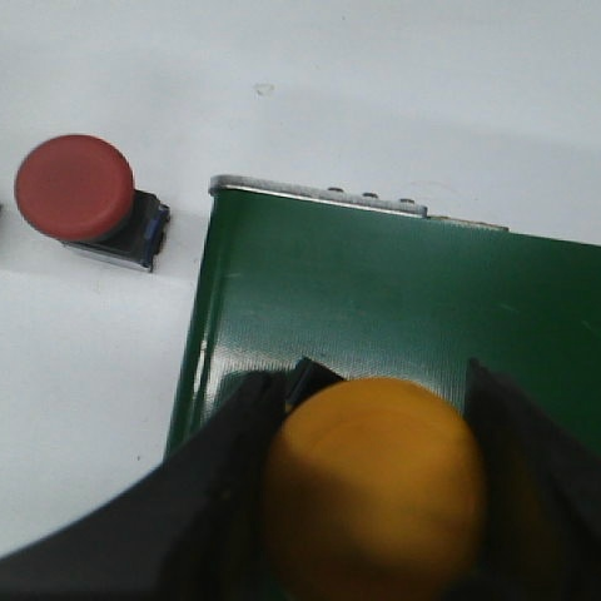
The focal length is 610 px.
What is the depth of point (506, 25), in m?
0.334
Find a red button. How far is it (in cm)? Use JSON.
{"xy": [74, 184], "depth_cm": 21.1}
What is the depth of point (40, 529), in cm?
25.5
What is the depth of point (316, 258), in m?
0.224
